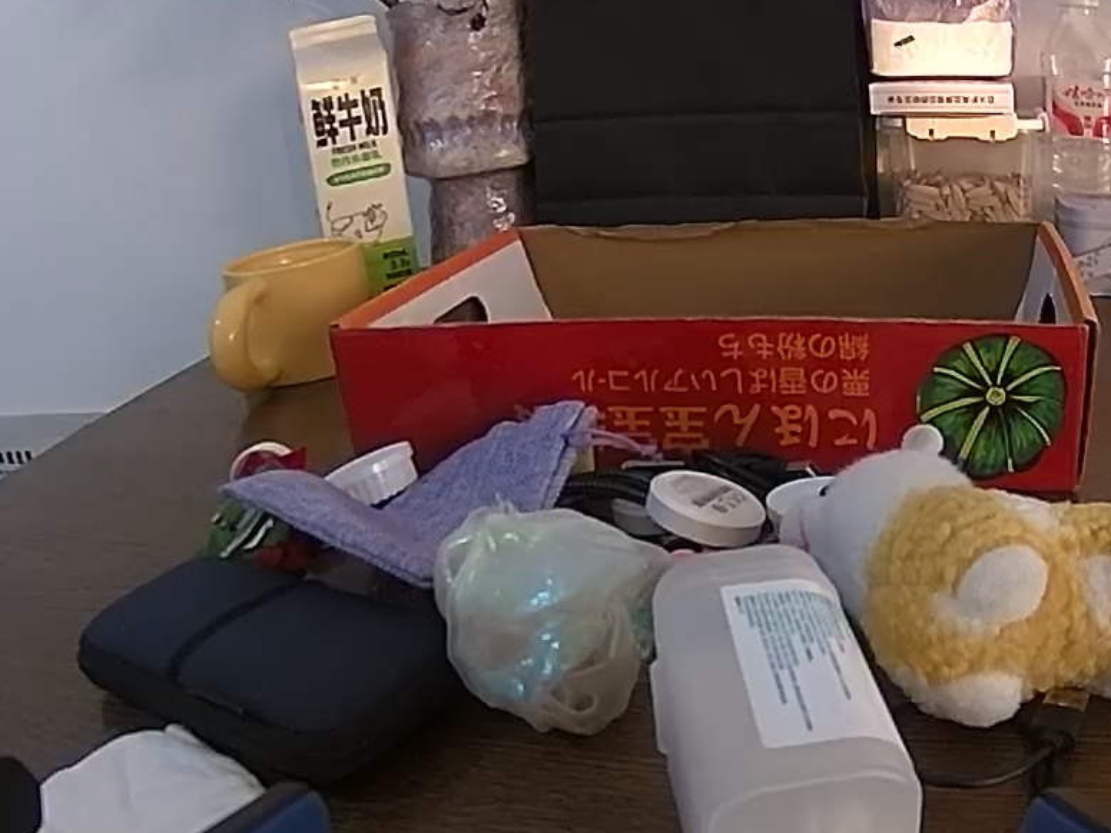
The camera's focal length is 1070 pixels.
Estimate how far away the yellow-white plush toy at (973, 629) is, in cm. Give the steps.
Physical size: about 6.2 cm
Edge pixels: (942, 716), (1021, 497)
Size in the image = sqrt((1021 - 942)^2 + (716 - 497)^2) = 233 px
Distance = focal length * physical size / size in the image = 1070 * 6.2 / 233 = 28.5 cm
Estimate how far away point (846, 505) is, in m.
0.321
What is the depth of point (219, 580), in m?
0.339
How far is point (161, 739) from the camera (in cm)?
29.0
